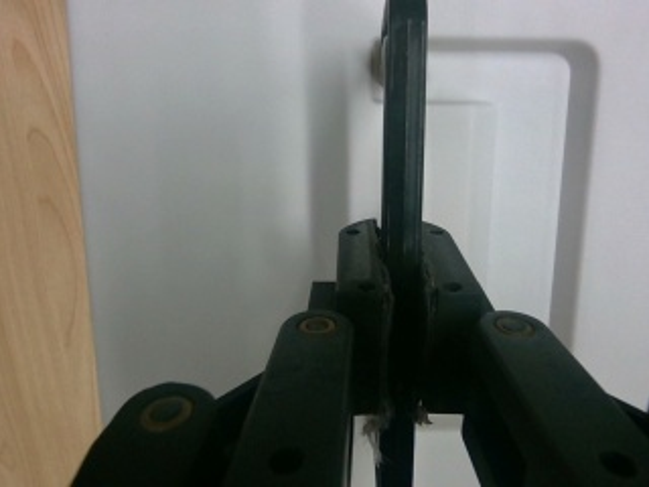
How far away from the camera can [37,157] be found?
0.28 meters

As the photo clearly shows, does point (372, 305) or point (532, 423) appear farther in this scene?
point (372, 305)

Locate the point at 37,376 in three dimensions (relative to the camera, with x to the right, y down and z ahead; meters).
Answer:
(-0.194, 0.090, 0.306)

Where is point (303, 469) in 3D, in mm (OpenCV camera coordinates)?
(-2, 25, 48)

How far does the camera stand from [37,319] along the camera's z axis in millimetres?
299

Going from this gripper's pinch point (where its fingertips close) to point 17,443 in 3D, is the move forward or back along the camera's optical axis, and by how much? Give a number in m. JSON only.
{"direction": "forward", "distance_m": 0.203}

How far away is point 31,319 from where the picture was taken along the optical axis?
300 mm

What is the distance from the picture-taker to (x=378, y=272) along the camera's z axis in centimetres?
8.7

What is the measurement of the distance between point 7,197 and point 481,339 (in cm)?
31.4

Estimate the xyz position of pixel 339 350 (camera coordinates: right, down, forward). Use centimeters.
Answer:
(0.2, 1.7, 6.9)

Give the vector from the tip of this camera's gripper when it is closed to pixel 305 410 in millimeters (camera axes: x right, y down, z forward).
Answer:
(-18, 14, -56)

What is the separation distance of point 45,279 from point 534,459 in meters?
0.32

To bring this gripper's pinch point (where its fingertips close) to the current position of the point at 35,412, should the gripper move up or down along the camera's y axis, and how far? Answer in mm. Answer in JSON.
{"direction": "down", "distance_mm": 109}

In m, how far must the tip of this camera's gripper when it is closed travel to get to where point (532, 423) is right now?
0.06

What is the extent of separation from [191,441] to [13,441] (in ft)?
1.14

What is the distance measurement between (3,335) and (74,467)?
0.343 feet

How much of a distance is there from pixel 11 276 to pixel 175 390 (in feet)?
0.96

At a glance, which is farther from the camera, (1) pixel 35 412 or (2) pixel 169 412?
(1) pixel 35 412

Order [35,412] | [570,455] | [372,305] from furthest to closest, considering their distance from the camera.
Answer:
[35,412]
[372,305]
[570,455]

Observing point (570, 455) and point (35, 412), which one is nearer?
point (570, 455)

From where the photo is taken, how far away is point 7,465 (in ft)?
1.05

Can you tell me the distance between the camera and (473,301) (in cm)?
7.7

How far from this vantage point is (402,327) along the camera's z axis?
8.7 centimetres

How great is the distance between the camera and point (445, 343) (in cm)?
7.8

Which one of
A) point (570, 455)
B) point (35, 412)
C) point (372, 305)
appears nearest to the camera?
point (570, 455)

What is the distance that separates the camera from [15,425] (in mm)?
313

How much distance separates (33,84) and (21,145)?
3.8 centimetres
